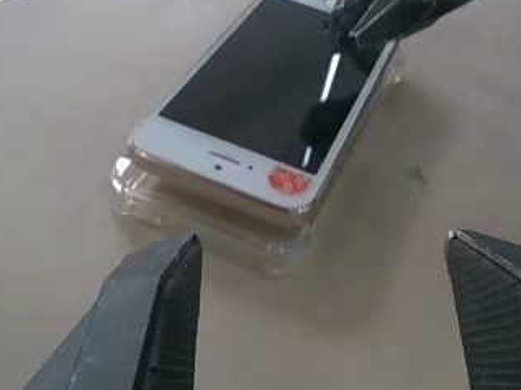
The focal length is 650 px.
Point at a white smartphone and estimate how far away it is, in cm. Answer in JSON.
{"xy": [256, 128], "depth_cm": 18.9}
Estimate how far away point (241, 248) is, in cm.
17.1
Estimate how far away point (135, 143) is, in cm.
17.9
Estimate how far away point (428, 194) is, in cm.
19.5
